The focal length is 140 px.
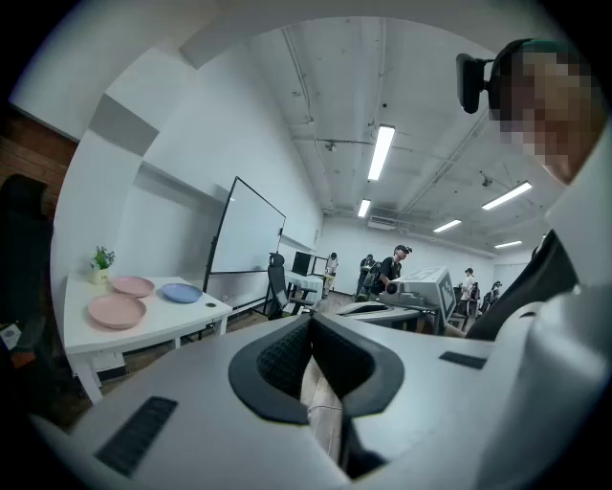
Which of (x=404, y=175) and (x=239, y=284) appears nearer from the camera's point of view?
(x=239, y=284)

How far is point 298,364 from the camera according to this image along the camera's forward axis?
0.080m

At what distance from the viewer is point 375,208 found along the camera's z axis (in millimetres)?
4679

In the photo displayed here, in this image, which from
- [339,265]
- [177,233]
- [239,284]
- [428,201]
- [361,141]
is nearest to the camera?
[177,233]

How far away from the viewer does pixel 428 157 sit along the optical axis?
2.058 m

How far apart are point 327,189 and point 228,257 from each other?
3.572 metres

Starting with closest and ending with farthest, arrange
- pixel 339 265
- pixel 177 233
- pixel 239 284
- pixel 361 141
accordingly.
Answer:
pixel 177 233, pixel 239 284, pixel 361 141, pixel 339 265

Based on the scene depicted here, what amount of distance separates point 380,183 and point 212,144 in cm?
364.1

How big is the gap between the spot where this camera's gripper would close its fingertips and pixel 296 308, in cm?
144.7

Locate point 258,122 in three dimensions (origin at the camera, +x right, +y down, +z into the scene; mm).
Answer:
(-645, -1571, 1464)

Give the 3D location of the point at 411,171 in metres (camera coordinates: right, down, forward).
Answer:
(2.287, -1.611, 2.602)

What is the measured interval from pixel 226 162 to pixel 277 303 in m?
1.624

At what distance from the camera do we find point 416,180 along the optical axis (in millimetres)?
2803

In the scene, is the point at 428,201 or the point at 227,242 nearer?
the point at 227,242

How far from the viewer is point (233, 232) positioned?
130.5cm

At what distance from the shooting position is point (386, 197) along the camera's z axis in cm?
386.8

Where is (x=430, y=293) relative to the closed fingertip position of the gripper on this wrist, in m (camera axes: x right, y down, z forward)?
(0.143, 0.008, 0.032)

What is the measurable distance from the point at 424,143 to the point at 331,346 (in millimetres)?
3151

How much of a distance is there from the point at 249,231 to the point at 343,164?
2.632m

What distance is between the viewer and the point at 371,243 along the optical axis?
17.342 ft

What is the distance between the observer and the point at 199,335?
3.231 ft

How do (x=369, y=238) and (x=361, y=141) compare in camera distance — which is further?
(x=369, y=238)

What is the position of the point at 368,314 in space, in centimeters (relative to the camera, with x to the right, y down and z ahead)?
(6.7, 7.9, 14.4)

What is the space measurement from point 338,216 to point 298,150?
3.437 m

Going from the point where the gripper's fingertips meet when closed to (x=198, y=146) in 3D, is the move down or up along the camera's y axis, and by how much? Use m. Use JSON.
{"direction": "up", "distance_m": 0.859}

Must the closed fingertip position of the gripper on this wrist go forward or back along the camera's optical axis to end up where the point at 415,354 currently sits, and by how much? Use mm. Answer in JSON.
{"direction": "back", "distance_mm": 67}

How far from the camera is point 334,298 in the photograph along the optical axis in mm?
4530
